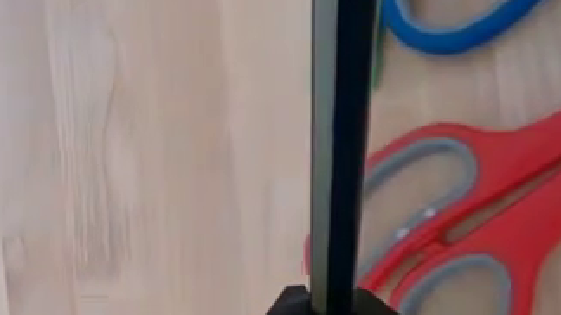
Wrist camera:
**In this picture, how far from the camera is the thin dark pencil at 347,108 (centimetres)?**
7.4

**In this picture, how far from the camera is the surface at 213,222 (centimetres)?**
21.4

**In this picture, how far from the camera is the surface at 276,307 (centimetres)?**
9.4

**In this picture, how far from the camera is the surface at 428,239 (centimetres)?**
16.6

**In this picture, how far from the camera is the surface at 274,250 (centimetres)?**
20.1

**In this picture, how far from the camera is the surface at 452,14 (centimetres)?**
17.5

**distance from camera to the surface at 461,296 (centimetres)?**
16.8

